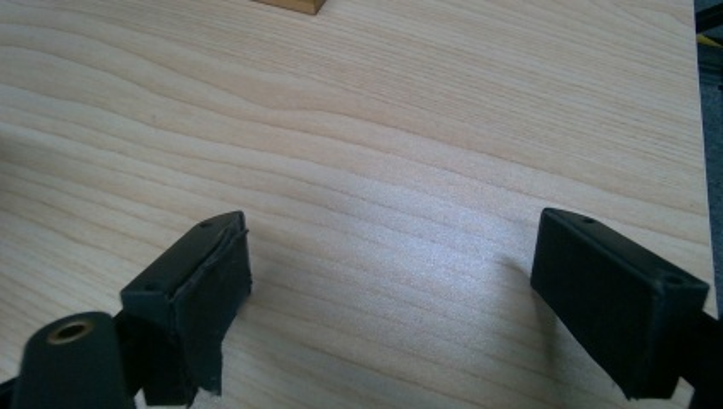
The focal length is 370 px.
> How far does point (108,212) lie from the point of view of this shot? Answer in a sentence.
From the lens, point (108,212) is about 11.5 cm away.
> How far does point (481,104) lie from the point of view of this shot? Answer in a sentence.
From the lens, point (481,104) is about 13.9 cm away.
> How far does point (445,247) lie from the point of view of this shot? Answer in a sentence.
From the lens, point (445,247) is about 11.1 cm away.
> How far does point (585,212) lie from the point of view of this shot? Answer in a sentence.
From the lens, point (585,212) is about 11.8 cm away.
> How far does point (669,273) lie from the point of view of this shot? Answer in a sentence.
From the lens, point (669,273) is about 6.1 cm away.
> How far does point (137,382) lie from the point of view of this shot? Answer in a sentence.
From the lens, point (137,382) is about 6.0 cm away.
